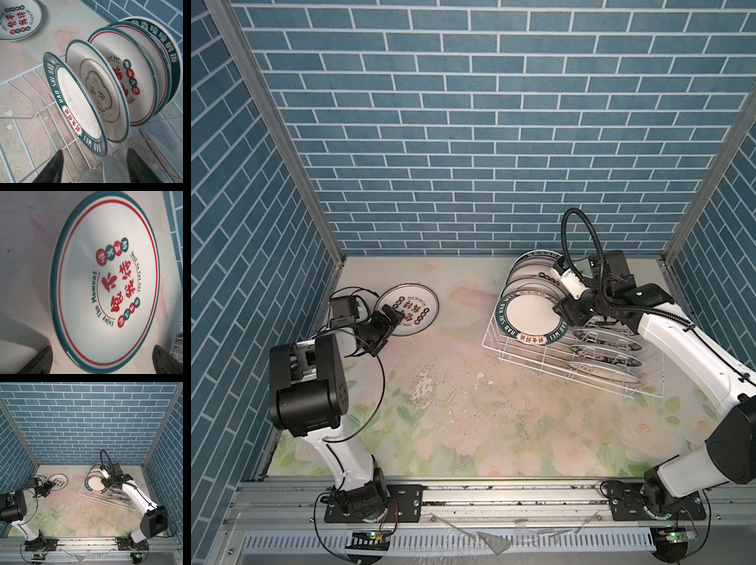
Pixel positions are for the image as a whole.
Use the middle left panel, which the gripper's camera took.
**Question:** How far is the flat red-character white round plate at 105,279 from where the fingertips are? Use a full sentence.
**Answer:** The flat red-character white round plate at 105,279 is located 7.8 centimeters from the end effector's fingertips.

